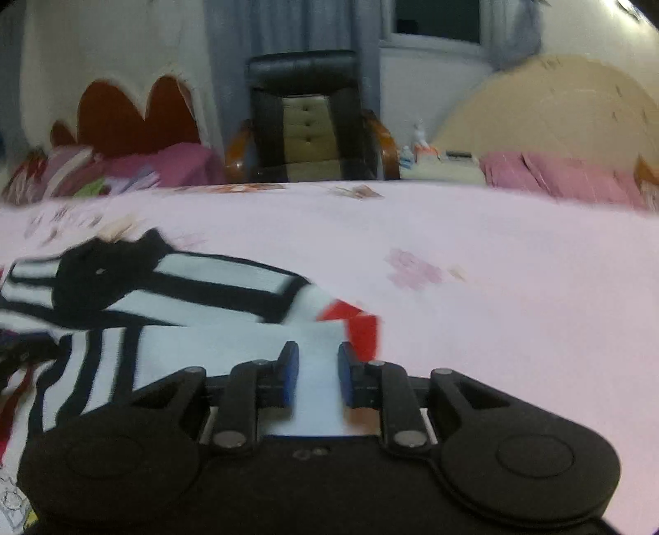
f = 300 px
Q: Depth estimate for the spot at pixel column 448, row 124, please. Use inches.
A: 46.2 in
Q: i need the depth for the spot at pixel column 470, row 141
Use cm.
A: 119.5 cm
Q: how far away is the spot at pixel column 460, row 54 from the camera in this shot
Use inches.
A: 39.6 in
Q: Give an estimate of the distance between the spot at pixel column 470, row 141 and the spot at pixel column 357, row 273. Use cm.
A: 134.3 cm
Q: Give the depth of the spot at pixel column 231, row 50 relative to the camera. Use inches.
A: 40.3 in
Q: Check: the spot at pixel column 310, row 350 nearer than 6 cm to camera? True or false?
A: false
